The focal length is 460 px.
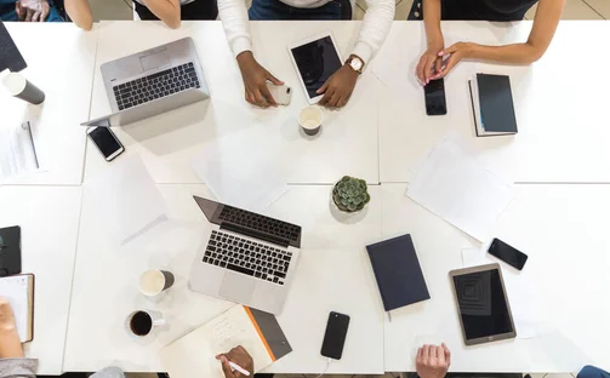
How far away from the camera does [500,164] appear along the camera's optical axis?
1636 millimetres

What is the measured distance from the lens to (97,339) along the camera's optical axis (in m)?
1.49

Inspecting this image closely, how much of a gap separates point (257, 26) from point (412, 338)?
125cm

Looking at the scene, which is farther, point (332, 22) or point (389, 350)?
point (332, 22)

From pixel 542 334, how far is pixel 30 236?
173 cm

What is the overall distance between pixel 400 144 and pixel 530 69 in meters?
0.57

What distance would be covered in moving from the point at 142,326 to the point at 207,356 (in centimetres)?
23

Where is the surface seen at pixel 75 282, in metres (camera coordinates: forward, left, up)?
(1.53, 0.77, -0.31)

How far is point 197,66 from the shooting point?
1.68 metres

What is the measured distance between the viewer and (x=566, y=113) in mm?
1684

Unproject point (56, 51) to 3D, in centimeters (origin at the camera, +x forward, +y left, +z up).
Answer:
(173, 94, 52)

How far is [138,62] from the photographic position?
5.57ft

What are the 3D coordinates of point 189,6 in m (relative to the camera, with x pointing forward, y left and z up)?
(2.05, 0.51, 0.81)

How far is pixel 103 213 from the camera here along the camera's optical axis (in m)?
1.58

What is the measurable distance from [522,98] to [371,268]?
828 mm

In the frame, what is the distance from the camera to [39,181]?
1.60m

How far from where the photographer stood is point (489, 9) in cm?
189

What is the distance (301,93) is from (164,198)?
62 cm

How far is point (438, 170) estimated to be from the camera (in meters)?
1.63
